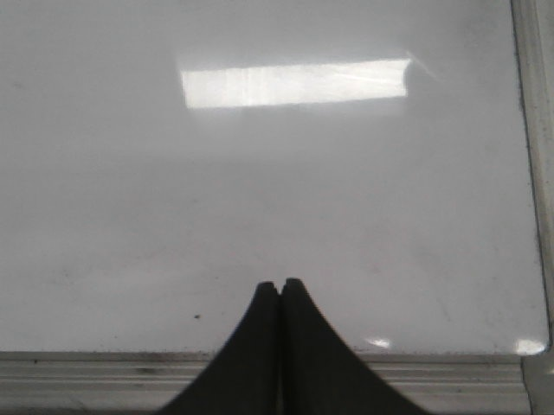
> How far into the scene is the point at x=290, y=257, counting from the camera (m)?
0.153 m.
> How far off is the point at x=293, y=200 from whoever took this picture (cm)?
15.7 cm.
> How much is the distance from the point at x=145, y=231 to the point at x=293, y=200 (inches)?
2.2 in.
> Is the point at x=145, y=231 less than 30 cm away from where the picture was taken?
Yes.
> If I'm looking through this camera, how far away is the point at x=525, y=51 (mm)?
164 mm.
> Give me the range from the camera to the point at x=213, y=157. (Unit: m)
0.161 m.
